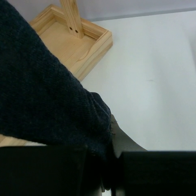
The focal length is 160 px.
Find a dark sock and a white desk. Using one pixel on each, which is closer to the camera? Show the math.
Dark sock: at (26, 81), depth ≈ 5.8 cm
White desk: at (157, 81), depth ≈ 40.5 cm
Comparison: 5.8 < 40.5
Answer: dark sock
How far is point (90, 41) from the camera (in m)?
0.474
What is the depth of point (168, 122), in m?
0.357
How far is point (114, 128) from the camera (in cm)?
11.1
